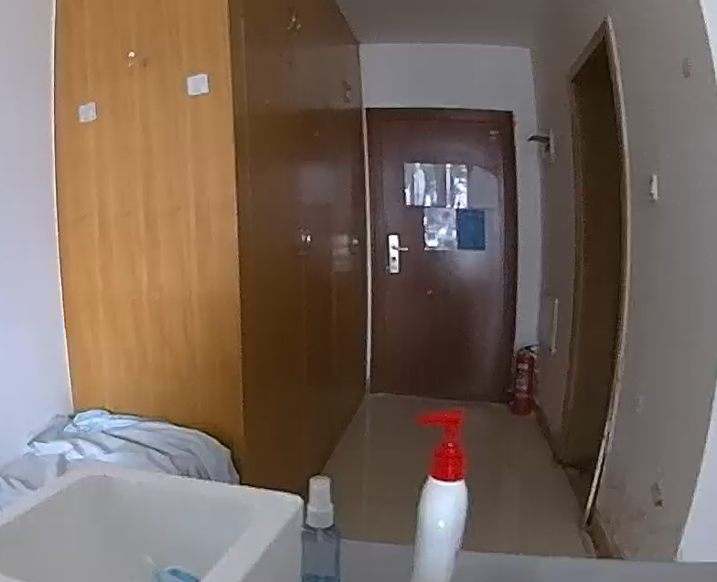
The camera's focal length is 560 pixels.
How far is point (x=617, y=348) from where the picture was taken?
203.2 cm
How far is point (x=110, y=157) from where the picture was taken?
149.1 cm
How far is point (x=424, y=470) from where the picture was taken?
264.9 cm
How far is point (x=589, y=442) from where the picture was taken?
269.6 cm
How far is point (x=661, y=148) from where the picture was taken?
158.2 cm
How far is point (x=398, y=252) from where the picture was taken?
391.9 cm
